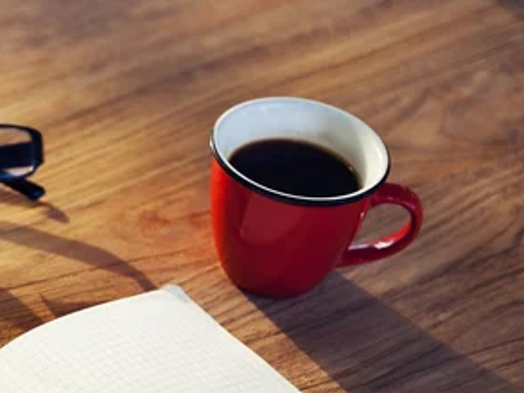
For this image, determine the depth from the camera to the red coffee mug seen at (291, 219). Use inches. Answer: about 37.9 in
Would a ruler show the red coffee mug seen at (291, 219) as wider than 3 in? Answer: yep
